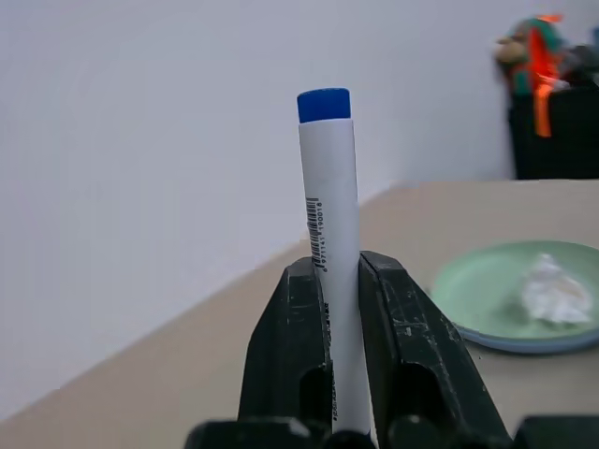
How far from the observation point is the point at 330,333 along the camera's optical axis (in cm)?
9.5

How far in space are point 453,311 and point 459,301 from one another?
2.2 cm

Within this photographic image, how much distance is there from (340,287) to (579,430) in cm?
5.4

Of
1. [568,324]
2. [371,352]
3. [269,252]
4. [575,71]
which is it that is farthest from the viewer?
[575,71]

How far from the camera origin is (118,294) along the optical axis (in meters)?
0.582

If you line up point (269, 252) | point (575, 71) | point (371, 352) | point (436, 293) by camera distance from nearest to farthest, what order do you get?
point (371, 352) → point (436, 293) → point (269, 252) → point (575, 71)

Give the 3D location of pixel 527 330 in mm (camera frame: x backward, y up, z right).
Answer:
(-347, -100, 216)

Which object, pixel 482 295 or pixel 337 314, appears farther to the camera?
pixel 482 295

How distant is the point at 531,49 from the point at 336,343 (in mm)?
1311

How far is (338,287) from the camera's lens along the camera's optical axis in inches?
3.67

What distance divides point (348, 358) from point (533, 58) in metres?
1.308

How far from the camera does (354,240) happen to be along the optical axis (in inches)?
3.68

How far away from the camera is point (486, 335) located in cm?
34.8

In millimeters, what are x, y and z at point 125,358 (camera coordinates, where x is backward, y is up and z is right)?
(-527, -192, -249)

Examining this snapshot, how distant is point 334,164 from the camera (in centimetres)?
8.8

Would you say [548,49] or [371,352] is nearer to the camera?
[371,352]

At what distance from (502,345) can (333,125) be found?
333mm

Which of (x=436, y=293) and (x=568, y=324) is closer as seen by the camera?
(x=568, y=324)

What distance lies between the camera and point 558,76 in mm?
1090

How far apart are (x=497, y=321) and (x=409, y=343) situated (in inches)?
14.35

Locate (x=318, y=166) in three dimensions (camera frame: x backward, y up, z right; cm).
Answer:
(-8.8, 1.4, 0.5)

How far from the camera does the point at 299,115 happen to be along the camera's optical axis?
9.0cm

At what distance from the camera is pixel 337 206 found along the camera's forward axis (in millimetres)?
91
